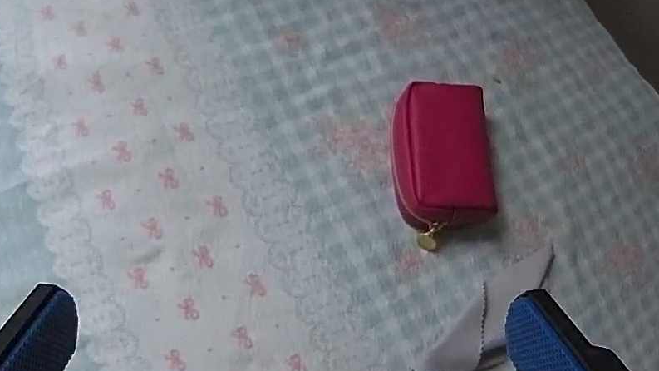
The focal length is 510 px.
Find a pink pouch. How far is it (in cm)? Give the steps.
Pixel: (439, 126)
Endpoints: (430, 82), (450, 227)
Span in pixels = sqrt((450 - 430)^2 + (227 - 82)^2) = 146 px
Physical span ≈ 10.6 cm
Depth = focal length * physical span / span in pixels = 510 * 10.6 / 146 = 37.0 cm
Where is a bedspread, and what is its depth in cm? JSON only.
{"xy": [129, 92], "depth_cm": 38.3}
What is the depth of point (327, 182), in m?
0.37
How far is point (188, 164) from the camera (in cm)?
36.8
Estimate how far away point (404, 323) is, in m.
0.34
